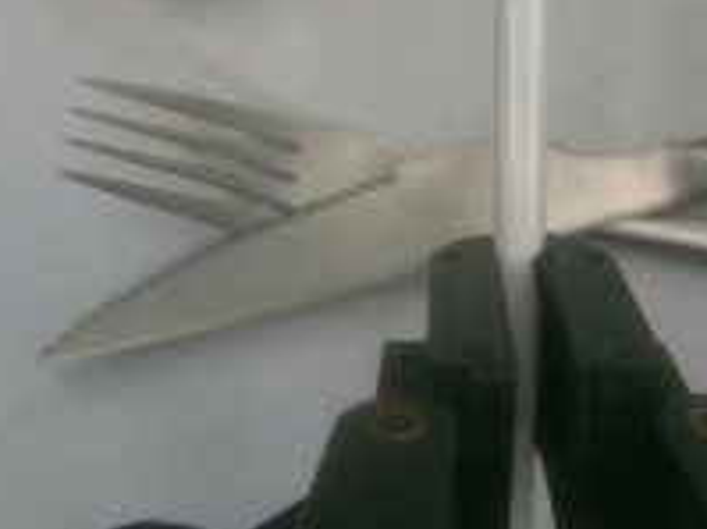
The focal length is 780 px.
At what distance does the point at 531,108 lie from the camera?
0.268ft

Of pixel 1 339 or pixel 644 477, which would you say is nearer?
pixel 644 477

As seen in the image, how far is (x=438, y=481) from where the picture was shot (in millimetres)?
61

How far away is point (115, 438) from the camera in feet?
0.502

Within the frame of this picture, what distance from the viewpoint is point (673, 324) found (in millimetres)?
144

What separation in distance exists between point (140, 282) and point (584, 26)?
0.101 meters

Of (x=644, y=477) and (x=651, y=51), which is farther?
(x=651, y=51)

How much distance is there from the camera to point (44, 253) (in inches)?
6.17

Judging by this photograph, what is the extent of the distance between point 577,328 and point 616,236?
0.243 ft

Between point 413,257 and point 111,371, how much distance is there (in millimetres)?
62

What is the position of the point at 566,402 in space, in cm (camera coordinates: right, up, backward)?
(2.1, -1.4, -7.5)

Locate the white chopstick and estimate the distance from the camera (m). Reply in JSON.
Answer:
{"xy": [520, 33], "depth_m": 0.081}

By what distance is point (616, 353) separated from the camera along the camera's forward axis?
72 millimetres

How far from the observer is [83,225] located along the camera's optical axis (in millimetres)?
156

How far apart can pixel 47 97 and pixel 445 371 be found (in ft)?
0.386

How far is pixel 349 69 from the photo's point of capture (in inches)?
6.04

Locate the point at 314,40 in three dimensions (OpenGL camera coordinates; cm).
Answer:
(-0.7, 4.5, -15.4)
